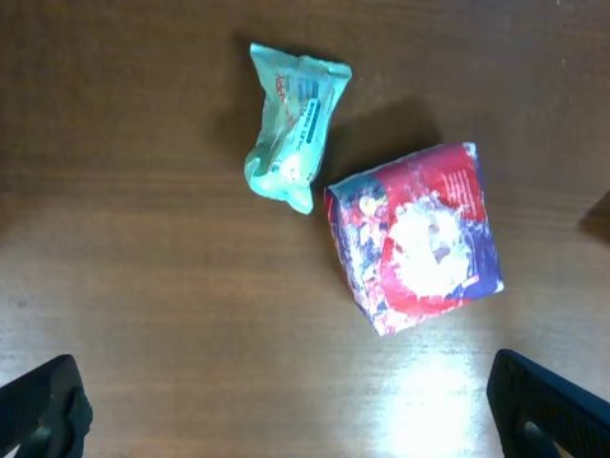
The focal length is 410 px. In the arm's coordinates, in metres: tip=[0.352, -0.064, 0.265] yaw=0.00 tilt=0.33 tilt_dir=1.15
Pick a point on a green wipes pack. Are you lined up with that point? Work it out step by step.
Green wipes pack: at (303, 82)
Spot straight below the gripper: (245, 219)
Offset right in the picture ≈ 0.044 m
Offset up in the picture ≈ 0.110 m
Picture right, in the arm's axes = (cos(yaw), sin(yaw)) = (cos(0.00), sin(0.00)) = (1.000, 0.000)
Picture up, in the arm's axes = (-sin(yaw), cos(yaw)) = (0.000, 1.000)
Move = offset right × picture right + offset up × picture up = 0.044 × (1.000, 0.000) + 0.110 × (0.000, 1.000) = (0.044, 0.110) m
Target = tip + move = (0.352, -0.064) + (0.044, 0.110) = (0.396, 0.046) m
Length of the move = √(0.044² + 0.110²) = 0.118 m
Lined up (within 0.02 m)? 0.118 ≥ 0.02, so no
